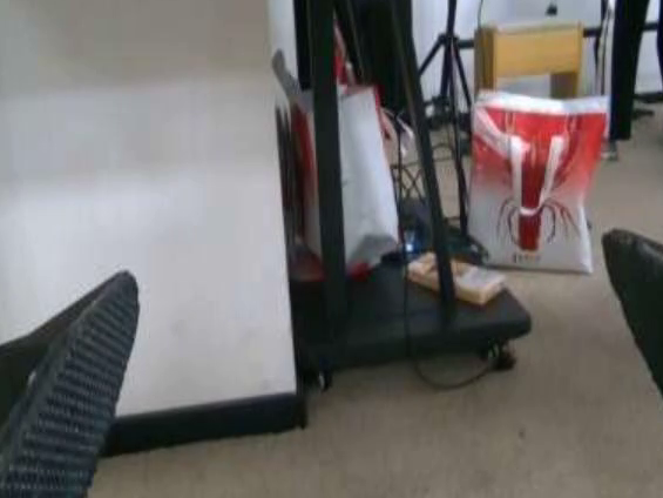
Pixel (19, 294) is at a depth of 84.2 cm.
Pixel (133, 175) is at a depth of 82.2 cm.
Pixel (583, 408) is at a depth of 94.5 cm.
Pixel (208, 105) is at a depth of 81.2 cm.
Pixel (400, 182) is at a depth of 147.8 cm.
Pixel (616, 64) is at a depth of 217.4 cm.
